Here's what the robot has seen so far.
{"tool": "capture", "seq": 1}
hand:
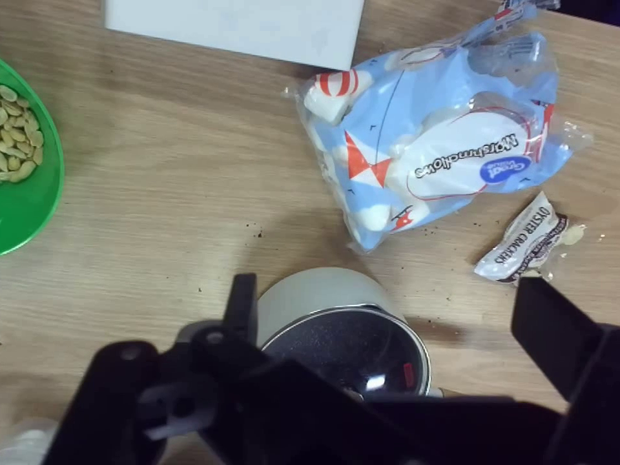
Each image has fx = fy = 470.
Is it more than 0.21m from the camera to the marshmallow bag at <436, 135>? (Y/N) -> Y
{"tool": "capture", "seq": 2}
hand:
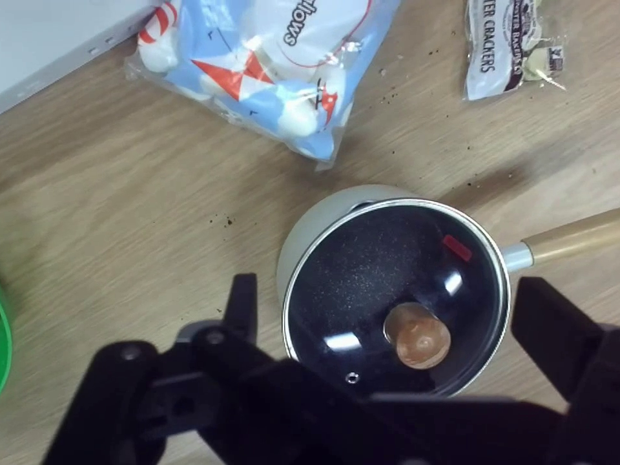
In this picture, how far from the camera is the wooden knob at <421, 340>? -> roughly 0.292m
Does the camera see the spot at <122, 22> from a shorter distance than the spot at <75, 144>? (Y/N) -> Y
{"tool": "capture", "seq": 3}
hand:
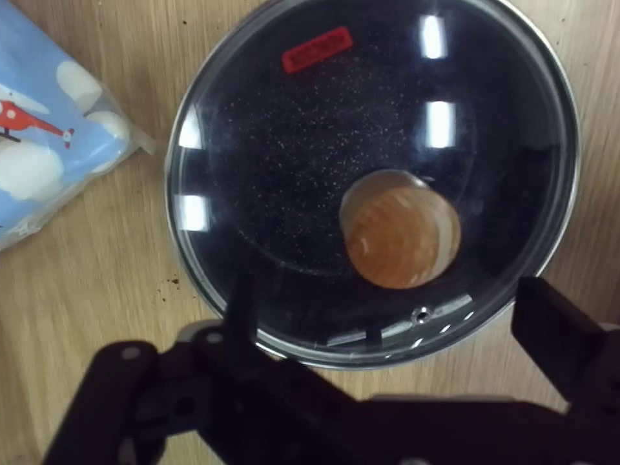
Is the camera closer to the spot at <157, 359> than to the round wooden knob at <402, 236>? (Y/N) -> Y
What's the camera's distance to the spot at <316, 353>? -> roughly 0.211m
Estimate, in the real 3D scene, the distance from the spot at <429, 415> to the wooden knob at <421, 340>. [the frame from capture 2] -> roughly 0.207m
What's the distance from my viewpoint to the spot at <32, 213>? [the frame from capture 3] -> roughly 0.224m
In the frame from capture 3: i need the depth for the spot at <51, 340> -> roughly 0.297m
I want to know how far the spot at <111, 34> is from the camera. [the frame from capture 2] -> roughly 0.310m
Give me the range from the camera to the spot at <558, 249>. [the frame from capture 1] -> roughly 0.488m
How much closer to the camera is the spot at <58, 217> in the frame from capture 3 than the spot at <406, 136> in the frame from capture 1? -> 0.080m
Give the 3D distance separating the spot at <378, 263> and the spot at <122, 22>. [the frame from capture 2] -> roughly 0.230m
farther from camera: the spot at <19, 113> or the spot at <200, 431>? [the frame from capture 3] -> the spot at <19, 113>
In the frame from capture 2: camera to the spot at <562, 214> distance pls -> roughly 0.443m
